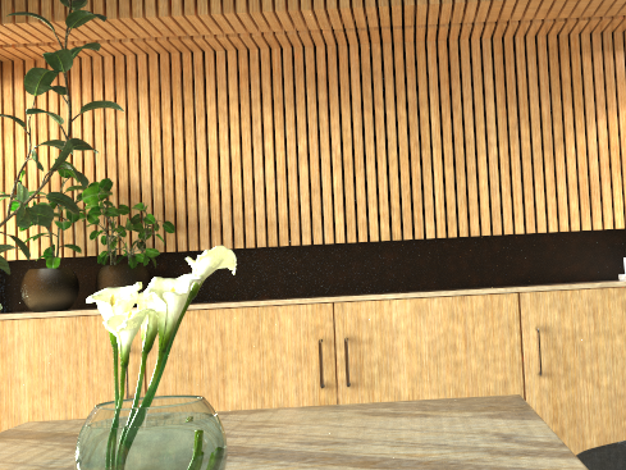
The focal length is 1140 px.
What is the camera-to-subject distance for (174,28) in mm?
7465

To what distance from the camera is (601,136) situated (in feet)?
26.2

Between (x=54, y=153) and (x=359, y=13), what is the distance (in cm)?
254

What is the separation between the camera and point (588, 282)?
7.84 m

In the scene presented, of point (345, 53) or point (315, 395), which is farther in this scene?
point (345, 53)

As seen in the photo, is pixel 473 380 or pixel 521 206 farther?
pixel 521 206

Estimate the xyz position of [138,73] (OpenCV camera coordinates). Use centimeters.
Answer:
(-124, -116, 827)

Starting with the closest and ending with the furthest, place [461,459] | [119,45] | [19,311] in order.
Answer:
[461,459] → [119,45] → [19,311]

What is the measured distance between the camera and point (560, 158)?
7.99m

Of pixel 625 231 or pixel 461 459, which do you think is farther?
pixel 625 231

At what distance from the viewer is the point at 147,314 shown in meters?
2.37

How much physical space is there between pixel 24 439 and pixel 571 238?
5219mm

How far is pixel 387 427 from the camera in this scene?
3529mm

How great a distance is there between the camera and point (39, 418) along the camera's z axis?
763cm

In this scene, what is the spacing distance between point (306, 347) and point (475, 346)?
3.62 feet

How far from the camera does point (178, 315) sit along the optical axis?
2.28m

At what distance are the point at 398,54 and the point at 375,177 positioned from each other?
902mm

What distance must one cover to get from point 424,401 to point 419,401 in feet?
0.07

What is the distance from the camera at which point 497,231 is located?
316 inches

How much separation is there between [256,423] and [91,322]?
157 inches

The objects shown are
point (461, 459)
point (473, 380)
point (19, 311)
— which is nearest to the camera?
point (461, 459)

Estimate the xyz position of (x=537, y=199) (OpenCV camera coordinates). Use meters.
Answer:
(1.60, -0.25, 8.00)

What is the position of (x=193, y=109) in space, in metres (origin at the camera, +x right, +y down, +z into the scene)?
(-0.85, -0.91, 8.27)
